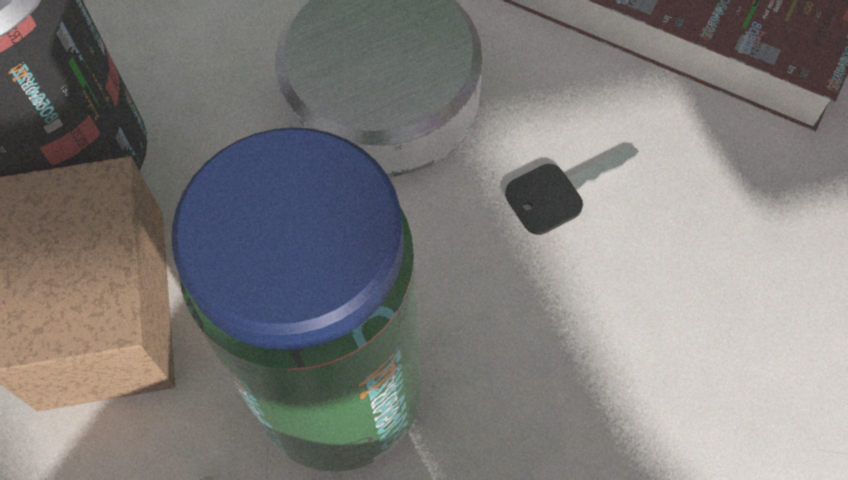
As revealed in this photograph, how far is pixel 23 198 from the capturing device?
360 mm

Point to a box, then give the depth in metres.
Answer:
(83, 286), 0.345 metres

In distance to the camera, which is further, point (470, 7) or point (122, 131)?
point (470, 7)

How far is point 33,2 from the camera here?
310 mm

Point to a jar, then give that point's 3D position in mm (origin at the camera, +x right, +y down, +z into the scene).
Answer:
(305, 291), at (-28, 12, 237)

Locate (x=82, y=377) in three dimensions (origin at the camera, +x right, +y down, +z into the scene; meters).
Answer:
(-0.121, 0.049, 0.351)

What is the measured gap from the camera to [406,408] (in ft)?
1.110

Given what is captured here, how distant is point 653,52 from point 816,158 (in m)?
0.082

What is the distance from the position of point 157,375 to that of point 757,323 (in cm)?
23.0

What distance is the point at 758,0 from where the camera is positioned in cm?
42.4

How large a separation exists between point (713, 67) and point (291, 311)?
261 millimetres

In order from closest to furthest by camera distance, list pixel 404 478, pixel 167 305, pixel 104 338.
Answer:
pixel 104 338 < pixel 404 478 < pixel 167 305

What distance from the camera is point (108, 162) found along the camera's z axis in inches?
14.39

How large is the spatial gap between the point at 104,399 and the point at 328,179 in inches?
6.94

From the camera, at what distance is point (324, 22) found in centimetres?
40.8

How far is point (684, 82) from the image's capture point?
43.5 cm

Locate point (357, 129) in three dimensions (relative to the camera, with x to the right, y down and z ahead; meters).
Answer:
(-0.026, -0.043, 0.386)

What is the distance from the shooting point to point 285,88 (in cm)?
39.7
